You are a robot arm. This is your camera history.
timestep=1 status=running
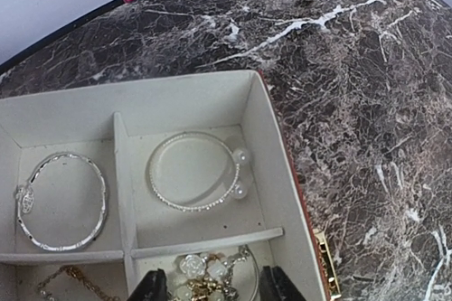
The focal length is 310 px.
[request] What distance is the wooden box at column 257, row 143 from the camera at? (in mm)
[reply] 186 millimeters
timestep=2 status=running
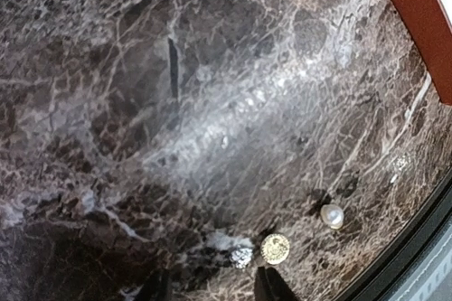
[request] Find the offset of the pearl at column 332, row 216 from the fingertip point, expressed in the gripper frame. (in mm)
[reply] Right by 47 millimeters / up by 6 millimeters / forward by 24 millimeters
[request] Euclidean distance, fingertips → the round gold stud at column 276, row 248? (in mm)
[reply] 28 millimeters
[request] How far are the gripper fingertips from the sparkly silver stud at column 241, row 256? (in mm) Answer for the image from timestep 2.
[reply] 18 millimeters
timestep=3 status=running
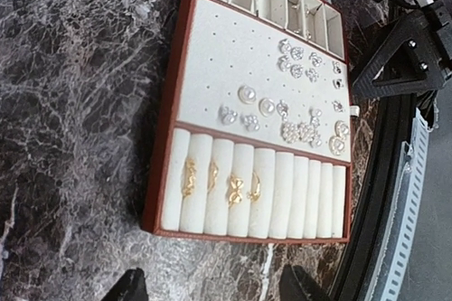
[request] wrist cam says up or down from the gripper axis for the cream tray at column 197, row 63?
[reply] Up
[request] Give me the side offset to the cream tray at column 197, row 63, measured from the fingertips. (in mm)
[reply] Left by 9 millimeters
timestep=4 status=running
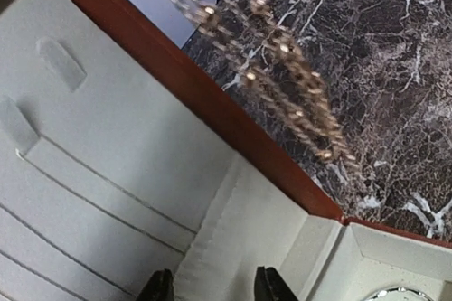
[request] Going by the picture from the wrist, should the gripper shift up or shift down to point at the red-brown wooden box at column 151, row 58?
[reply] Up
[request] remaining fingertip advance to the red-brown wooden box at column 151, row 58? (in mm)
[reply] 36 millimeters
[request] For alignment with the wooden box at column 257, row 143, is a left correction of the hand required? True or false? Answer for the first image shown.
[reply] False
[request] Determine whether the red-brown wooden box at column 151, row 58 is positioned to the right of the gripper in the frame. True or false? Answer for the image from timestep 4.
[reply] False
